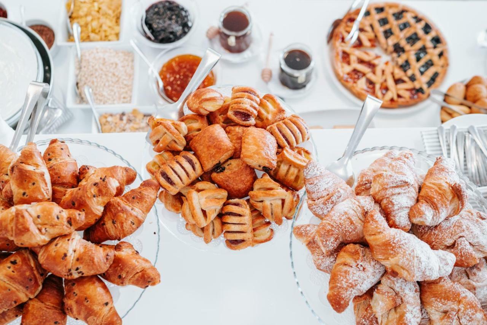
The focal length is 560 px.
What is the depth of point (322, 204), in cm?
86.2
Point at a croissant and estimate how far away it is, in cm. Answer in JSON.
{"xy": [405, 251], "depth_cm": 78.4}
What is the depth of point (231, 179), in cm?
92.3
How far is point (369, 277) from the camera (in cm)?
80.7
